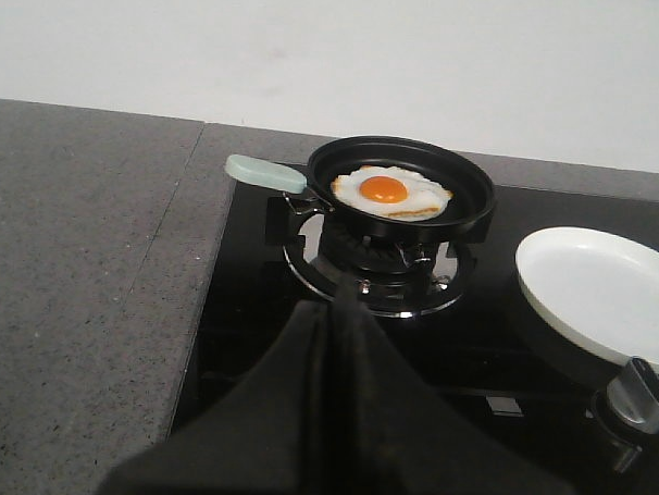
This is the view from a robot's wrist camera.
**Question:** The surface at (60,192) is how far from the camera in centimetres? Number only.
**Answer:** 53.5

**Question:** How far is the surface at (522,4) from me, looking through this camera in centimetres? Number only.
**Answer:** 62.6

**Question:** Tell me how far into the scene the surface at (425,171) sits, measured from the camera. I need it in centimetres. Number only.
**Answer:** 51.6

